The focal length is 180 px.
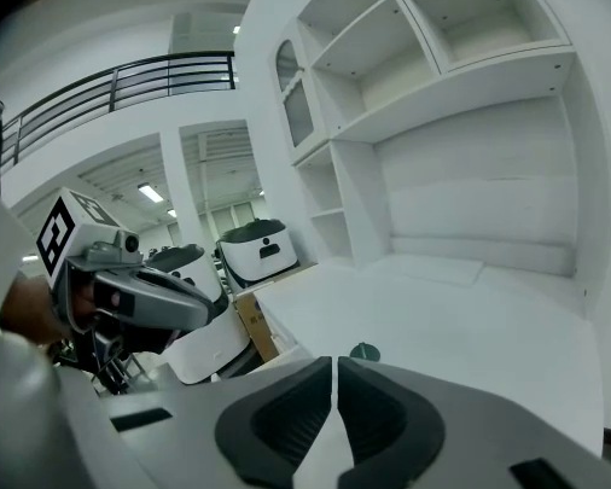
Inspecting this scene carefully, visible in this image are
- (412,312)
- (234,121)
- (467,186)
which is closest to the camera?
(412,312)

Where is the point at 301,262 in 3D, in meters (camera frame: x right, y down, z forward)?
(-0.042, 0.173, 1.741)

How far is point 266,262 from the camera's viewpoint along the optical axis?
1368mm

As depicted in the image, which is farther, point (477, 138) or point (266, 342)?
point (266, 342)

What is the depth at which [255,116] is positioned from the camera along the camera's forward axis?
1771 mm

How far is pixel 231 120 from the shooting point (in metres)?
1.96

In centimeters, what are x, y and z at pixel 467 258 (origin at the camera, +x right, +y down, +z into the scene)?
(55.5, 3.6, 47.8)

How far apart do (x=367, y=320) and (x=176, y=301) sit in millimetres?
375

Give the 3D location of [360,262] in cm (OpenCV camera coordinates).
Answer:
(21.6, 7.0, 69.0)

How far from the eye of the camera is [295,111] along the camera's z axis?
73.1 centimetres

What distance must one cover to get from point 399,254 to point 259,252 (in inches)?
38.01

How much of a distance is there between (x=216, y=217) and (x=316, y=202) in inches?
148.17

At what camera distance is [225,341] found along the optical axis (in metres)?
1.09

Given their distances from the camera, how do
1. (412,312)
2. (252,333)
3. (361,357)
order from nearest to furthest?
(361,357), (412,312), (252,333)

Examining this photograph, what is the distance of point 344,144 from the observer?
0.64 m

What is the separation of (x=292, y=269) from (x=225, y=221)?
321.0cm

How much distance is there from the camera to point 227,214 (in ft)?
13.50

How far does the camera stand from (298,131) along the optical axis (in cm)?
75.3

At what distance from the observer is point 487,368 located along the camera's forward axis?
0.15m

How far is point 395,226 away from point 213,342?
126.9cm

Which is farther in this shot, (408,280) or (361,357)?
(408,280)

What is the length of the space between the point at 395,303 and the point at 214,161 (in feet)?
12.32
